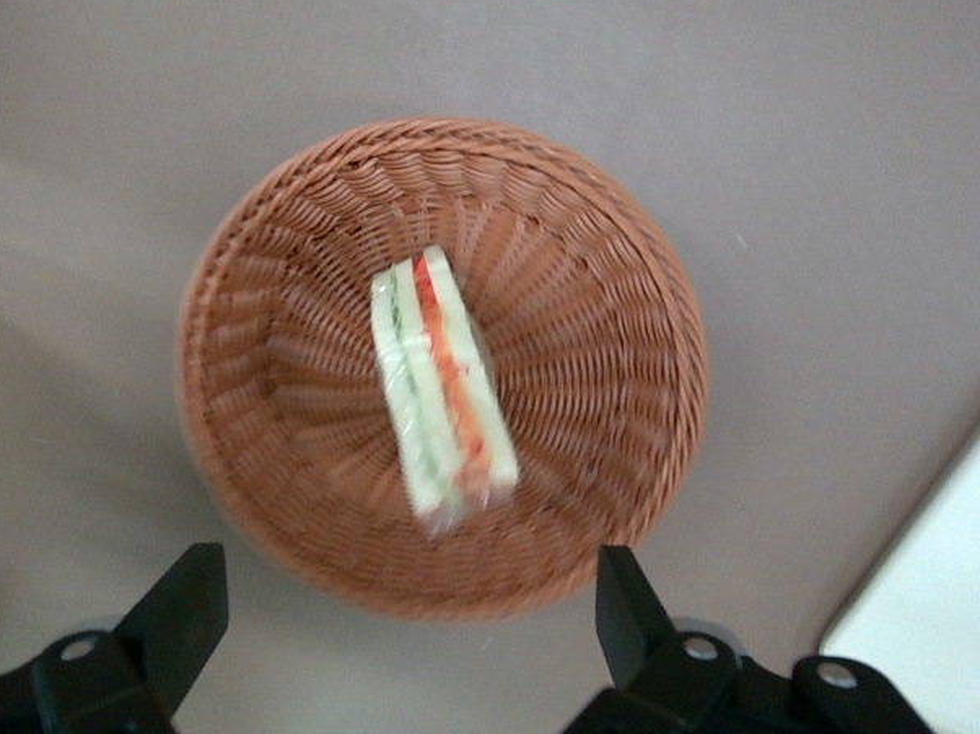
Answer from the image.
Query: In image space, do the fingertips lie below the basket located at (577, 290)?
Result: yes
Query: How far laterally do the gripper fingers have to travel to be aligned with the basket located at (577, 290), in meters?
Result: right by 0.080 meters
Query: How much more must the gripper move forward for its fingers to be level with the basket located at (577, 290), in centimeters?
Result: 21.9 centimeters
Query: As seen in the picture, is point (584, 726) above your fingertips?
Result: no
